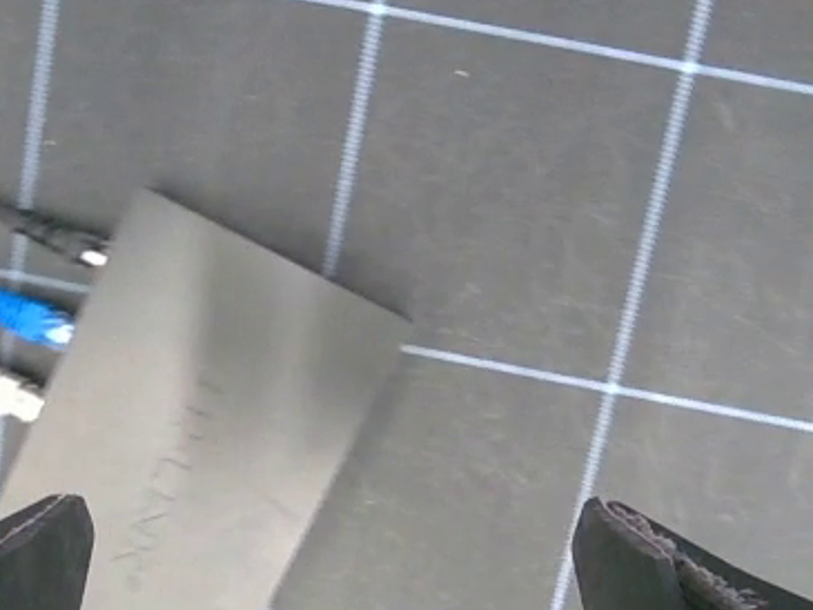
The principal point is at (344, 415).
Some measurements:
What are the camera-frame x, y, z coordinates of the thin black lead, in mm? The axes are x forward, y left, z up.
(303, 98, 63)

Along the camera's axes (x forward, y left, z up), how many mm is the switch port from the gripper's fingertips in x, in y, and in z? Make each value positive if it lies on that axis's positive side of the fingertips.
(143, 91, 44)

